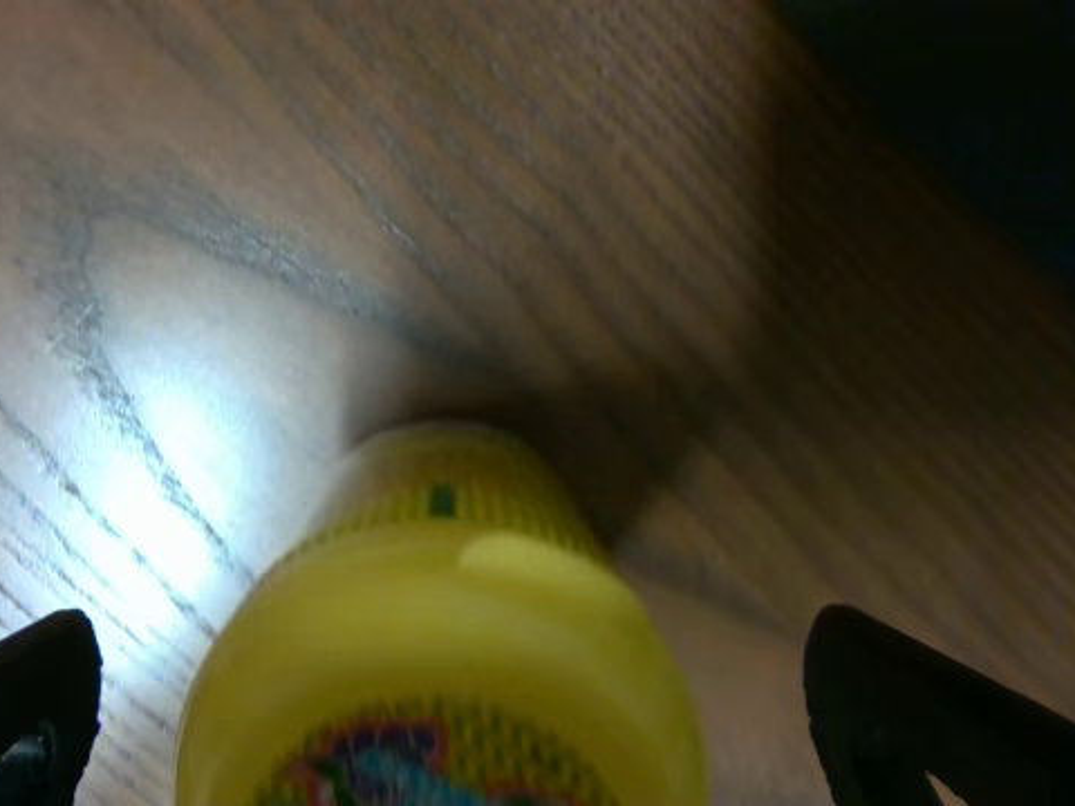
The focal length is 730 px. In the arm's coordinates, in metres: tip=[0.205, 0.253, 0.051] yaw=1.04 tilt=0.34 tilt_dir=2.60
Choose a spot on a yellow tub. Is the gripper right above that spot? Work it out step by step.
Yellow tub: pixel (437, 670)
Spot straight below the gripper: (443, 533)
Offset right in the image ≈ 0.000 m
Offset up in the image ≈ 0.014 m (as if seen from straight overhead; perspective puts the point's pixel below the landing spot)
Image right, in the arm's axes = (cos(yaw), sin(yaw)) = (cos(1.04), sin(1.04)) = (0.506, 0.862)
Image up, in the arm's axes = (-sin(yaw), cos(yaw)) = (-0.862, 0.506)
Move = offset right * image right + offset up * image up = 0.000 * (0.506, 0.862) + 0.014 * (-0.862, 0.506) = (-0.012, 0.007) m
Target = tip + move = (0.205, 0.253) + (-0.012, 0.007) = (0.193, 0.260) m
Distance to move = sqrt((-0.012)^2 + 0.007^2) = 0.014 m
Lined up (within 0.02 m)? 0.014 < 0.02, so yes
